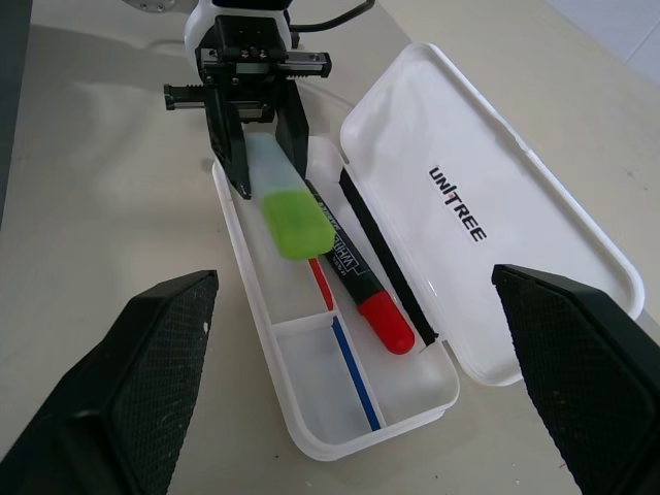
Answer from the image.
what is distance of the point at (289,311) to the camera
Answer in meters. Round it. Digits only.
0.20

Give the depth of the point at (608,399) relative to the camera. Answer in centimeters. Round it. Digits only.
6

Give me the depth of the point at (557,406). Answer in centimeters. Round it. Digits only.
8

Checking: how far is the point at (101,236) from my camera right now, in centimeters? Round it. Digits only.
21

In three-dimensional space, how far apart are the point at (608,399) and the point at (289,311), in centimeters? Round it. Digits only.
15

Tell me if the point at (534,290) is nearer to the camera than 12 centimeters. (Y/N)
Y

